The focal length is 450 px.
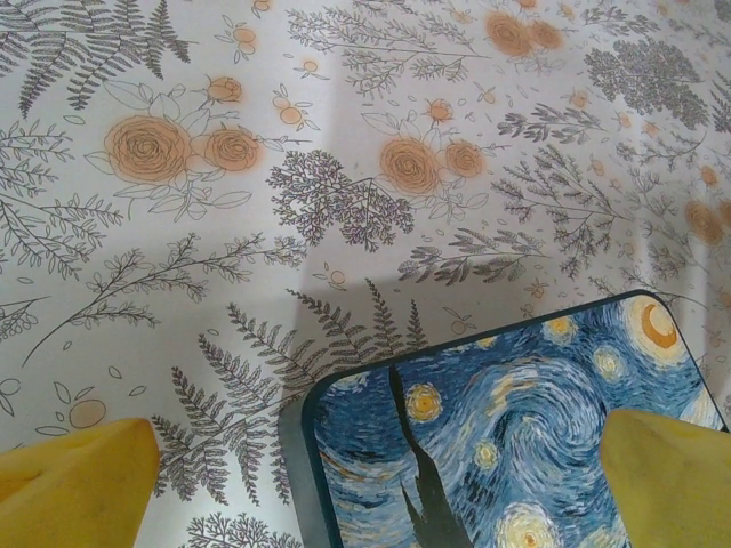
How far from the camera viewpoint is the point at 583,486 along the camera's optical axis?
155 mm

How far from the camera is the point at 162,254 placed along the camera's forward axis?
21.0 cm

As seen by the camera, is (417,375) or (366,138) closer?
(417,375)

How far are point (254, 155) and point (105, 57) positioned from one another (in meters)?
0.093

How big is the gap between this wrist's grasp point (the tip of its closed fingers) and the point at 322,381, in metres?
0.049

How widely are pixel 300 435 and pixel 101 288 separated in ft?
0.406

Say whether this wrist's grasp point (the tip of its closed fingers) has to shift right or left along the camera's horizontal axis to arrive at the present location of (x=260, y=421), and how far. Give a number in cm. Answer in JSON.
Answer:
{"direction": "left", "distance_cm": 5.1}

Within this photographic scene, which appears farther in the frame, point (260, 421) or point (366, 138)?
point (366, 138)

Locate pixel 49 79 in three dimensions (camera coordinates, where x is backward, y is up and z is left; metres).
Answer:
(-0.221, 0.098, 0.160)

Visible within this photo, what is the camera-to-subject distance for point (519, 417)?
15.6 cm

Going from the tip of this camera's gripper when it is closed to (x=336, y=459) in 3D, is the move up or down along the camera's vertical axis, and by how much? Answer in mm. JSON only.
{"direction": "down", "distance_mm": 21}

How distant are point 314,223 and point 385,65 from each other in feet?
0.440

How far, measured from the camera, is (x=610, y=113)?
1.206 ft

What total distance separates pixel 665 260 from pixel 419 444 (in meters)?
0.283

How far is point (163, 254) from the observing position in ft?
0.690

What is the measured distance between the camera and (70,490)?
6.9cm

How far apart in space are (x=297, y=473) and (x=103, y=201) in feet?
0.505

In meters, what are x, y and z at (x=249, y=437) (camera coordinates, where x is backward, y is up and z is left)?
(-0.196, -0.072, 0.053)

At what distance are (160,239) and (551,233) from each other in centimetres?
23.8

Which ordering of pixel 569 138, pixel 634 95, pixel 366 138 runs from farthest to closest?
1. pixel 634 95
2. pixel 569 138
3. pixel 366 138

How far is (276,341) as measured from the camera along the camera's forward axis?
8.42 inches

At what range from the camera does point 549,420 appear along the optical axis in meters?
0.160

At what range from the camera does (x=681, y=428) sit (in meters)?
0.081

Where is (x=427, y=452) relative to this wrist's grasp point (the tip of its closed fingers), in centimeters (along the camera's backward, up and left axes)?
(-4.8, -2.2, -1.7)

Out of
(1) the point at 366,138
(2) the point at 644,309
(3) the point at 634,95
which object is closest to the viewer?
(2) the point at 644,309

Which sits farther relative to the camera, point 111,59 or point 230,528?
point 111,59

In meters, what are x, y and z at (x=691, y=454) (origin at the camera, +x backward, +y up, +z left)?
(-0.070, -0.029, -0.051)
